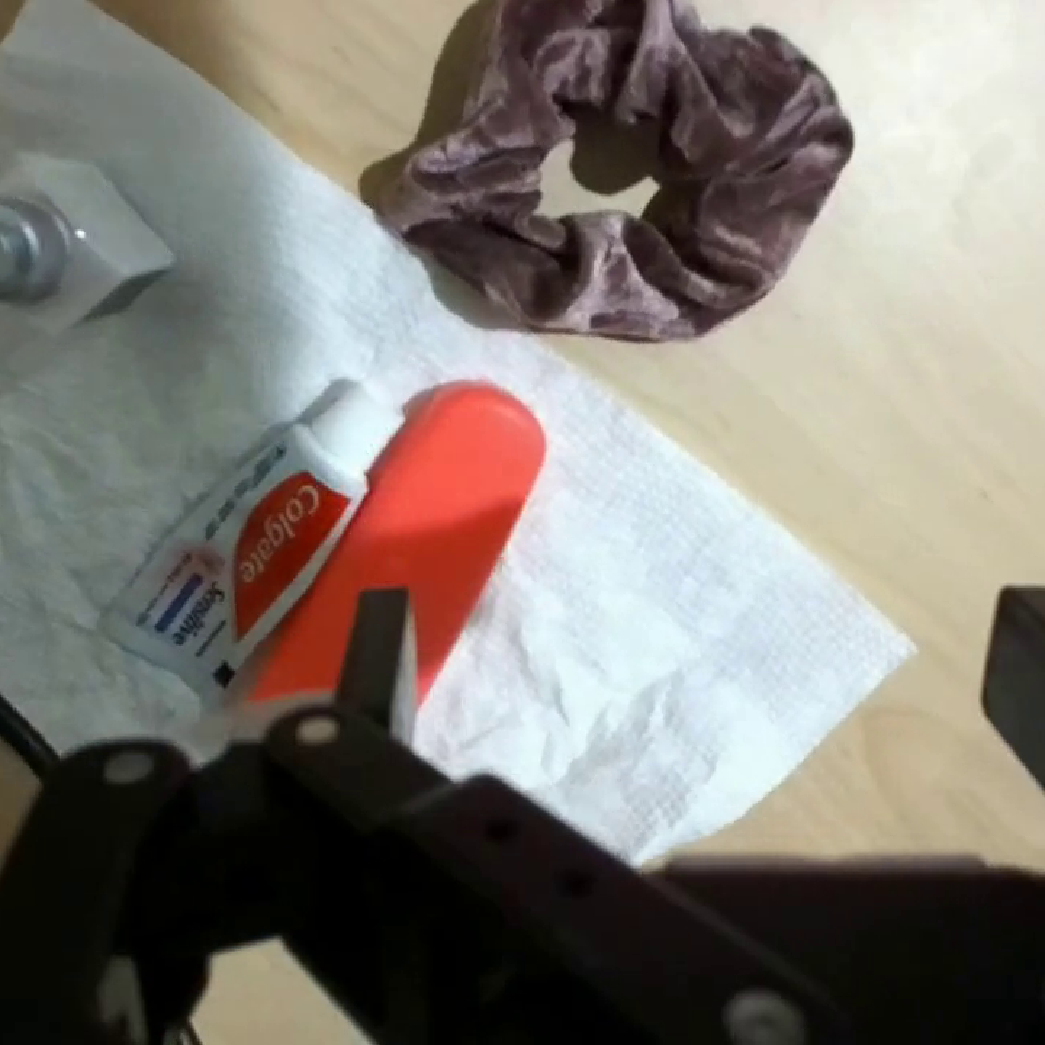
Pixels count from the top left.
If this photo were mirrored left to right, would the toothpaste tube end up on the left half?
no
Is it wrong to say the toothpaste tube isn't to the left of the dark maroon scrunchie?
yes
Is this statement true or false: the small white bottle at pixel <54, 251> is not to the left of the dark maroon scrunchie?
false
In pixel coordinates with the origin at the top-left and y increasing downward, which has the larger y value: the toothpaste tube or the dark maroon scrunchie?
the toothpaste tube
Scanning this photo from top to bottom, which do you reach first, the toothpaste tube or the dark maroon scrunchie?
the dark maroon scrunchie
